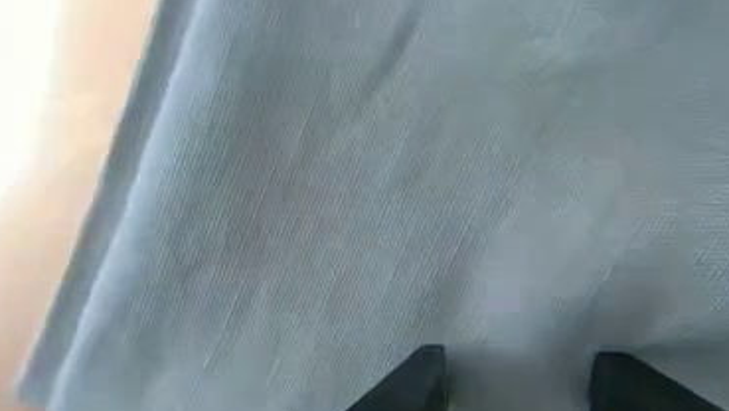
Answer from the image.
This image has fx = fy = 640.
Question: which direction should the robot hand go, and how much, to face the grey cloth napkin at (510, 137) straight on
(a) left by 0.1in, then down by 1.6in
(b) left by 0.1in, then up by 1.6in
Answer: b

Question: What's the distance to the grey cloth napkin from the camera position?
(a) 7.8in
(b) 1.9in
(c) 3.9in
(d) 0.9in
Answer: c

